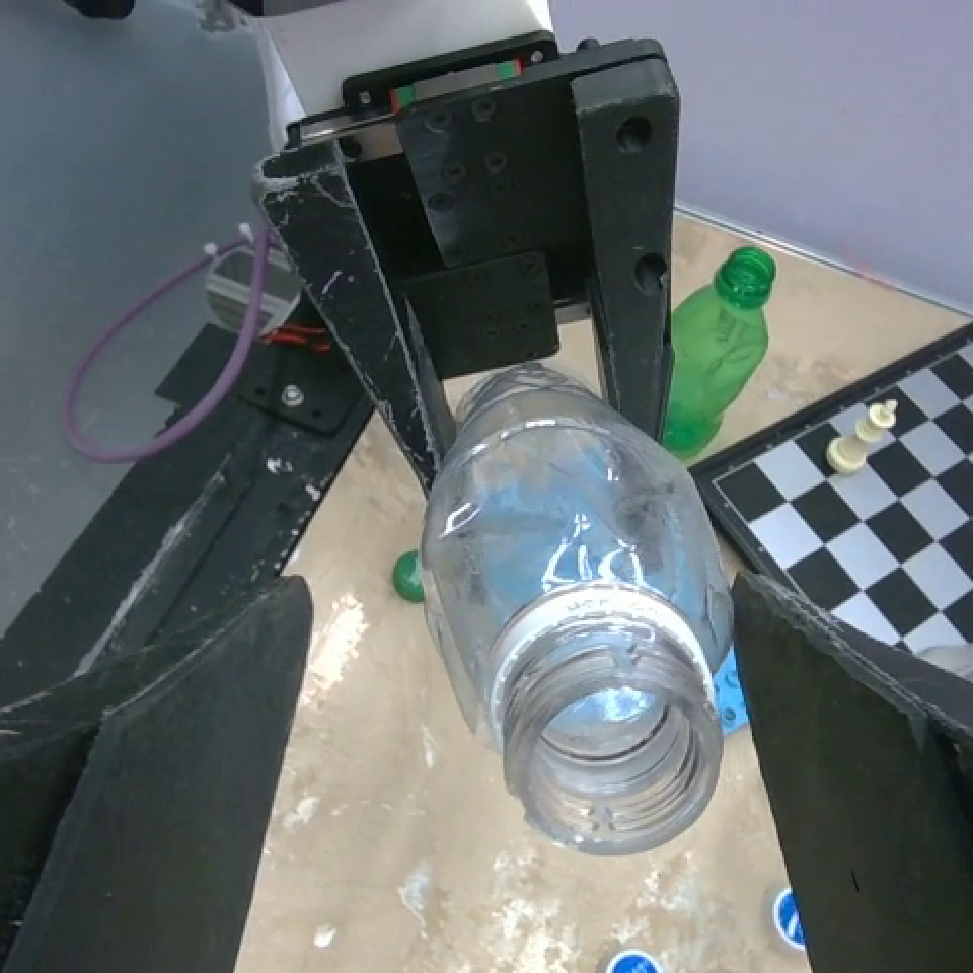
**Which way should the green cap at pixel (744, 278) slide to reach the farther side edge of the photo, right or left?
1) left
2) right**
1

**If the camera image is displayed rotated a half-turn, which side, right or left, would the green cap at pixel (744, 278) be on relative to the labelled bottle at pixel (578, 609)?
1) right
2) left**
2

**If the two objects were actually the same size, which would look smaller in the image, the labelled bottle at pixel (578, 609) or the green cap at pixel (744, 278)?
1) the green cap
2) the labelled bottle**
1

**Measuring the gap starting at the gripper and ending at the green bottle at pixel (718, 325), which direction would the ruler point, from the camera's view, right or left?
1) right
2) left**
1

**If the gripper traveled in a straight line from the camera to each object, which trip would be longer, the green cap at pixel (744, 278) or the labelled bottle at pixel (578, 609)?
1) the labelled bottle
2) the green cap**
2

